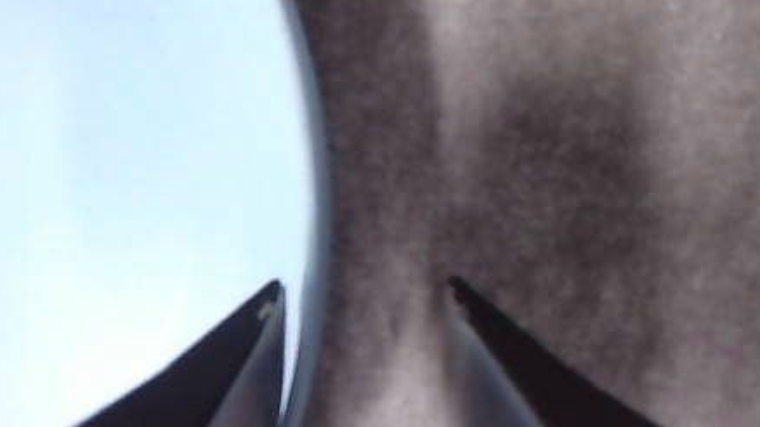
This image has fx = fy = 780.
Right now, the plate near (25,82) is 10 cm from the gripper tips.
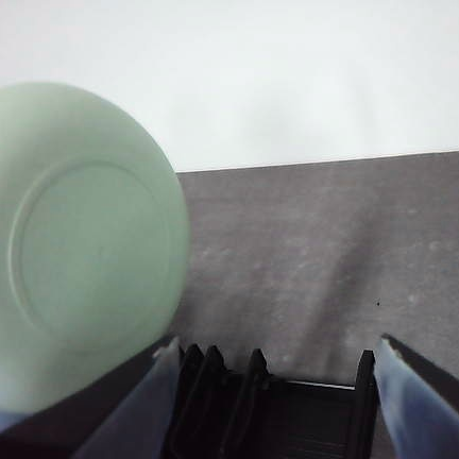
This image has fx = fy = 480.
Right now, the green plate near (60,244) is 17 cm from the gripper tips.
